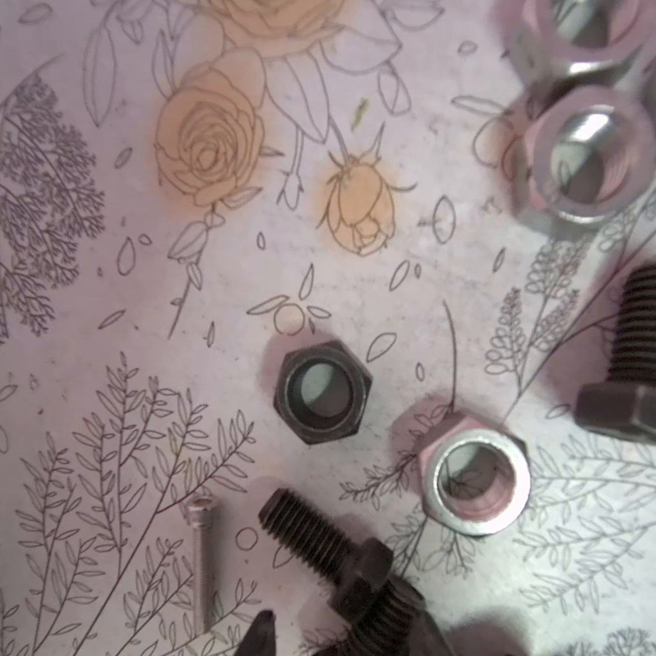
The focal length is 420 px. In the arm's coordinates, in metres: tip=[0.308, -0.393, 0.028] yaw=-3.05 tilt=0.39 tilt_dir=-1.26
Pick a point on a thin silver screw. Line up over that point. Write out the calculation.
Thin silver screw: pixel (198, 508)
Spot straight below the gripper: (352, 614)
Error right in the image ≈ -0.037 m
Error up in the image ≈ 0.022 m
Image right, in the arm's axes = (cos(yaw), sin(yaw)) = (cos(-3.05), sin(-3.05)) = (-0.996, -0.091)
Image up, in the arm's axes = (-sin(yaw), cos(yaw)) = (0.091, -0.996)
Move = error right × image right + error up × image up = -0.037 × (-0.996, -0.091) + 0.022 × (0.091, -0.996) = (0.039, -0.019) m
Goal = tip + move = (0.308, -0.393) + (0.039, -0.019) = (0.347, -0.412) m
Length of the move = √(0.039² + (-0.019)²) = 0.043 m
Already lined up (within 0.02 m)? 0.043 ≥ 0.02, so no
